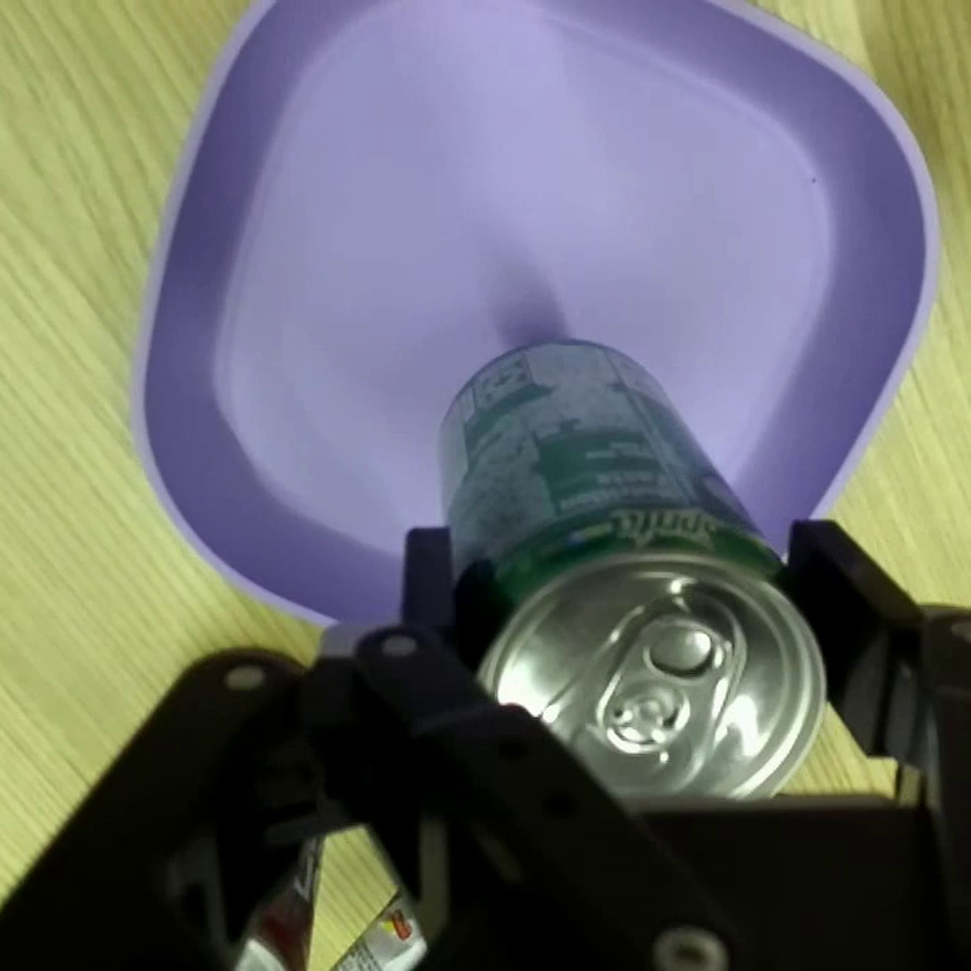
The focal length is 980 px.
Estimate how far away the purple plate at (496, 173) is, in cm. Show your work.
True size ≈ 19.1 cm
Opposite edges: (147, 310), (927, 310)
Apparent size = 927 - 147 = 780 px
Distance = focal length × true size / apparent size = 980 × 19.1 / 780 = 24.0 cm
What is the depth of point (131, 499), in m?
0.296
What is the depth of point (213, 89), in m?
0.220
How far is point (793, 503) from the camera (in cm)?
27.0
